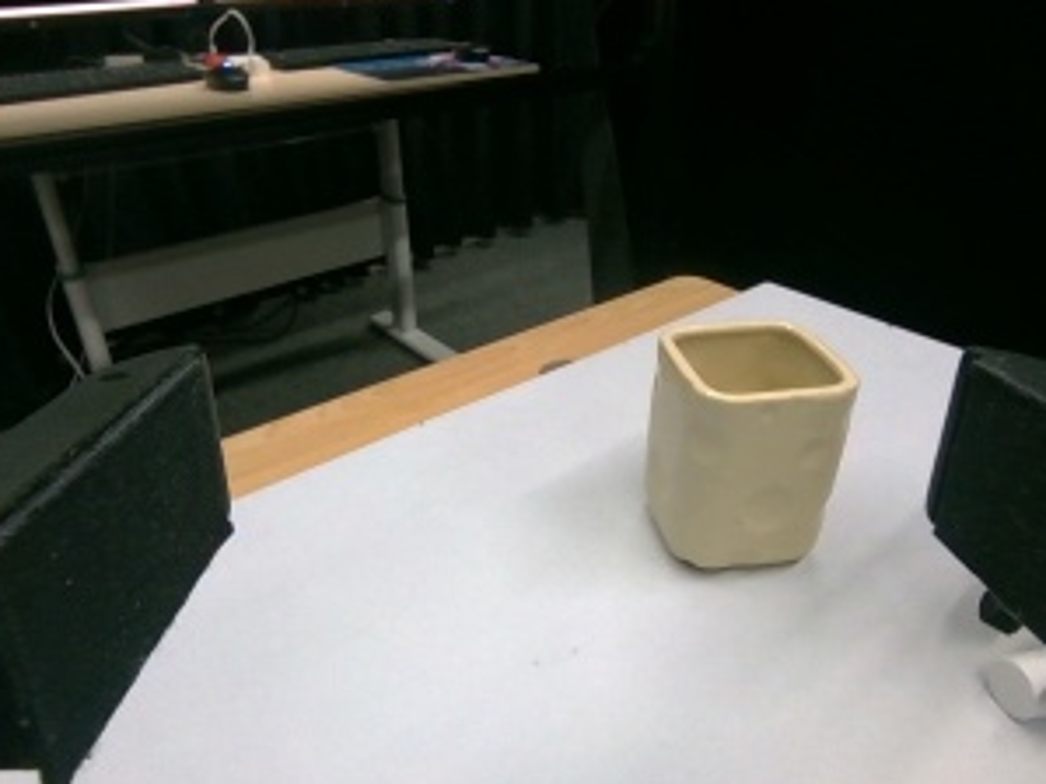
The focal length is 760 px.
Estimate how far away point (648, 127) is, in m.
1.56
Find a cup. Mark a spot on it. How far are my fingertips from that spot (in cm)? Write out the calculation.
Where the fingertips would meet: pixel (558, 377), depth ≈ 10.8 cm
Cup: pixel (750, 446), depth ≈ 35.3 cm
Forward = object depth − fingertip depth = 35.3 − 10.8 = 24.5 cm
Right of the fingertips ≈ 10.0 cm
Down from the fingertips ≈ 2.1 cm
Total distance = √(forward² + right² + down²) = √(24.5² + 10.0² + 2.1²) = 26.5 cm
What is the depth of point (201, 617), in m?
0.38
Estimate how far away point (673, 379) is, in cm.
37.4
